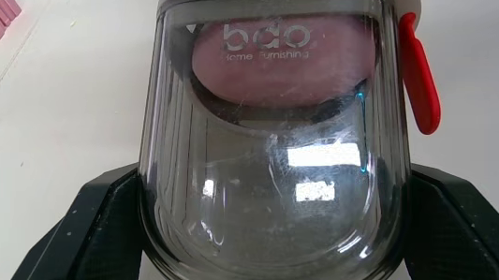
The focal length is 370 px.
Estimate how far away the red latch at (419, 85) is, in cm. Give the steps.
True size ≈ 3.2 cm
Endpoints: (400, 20), (434, 132)
Size in pixels = √((434 - 400)² + (132 - 20)²) = 117 px
Depth = focal length × true size / size in pixels = 370 × 3.2 / 117 = 10.1 cm
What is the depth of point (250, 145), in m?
0.087
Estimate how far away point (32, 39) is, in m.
0.212
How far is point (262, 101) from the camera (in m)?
0.088
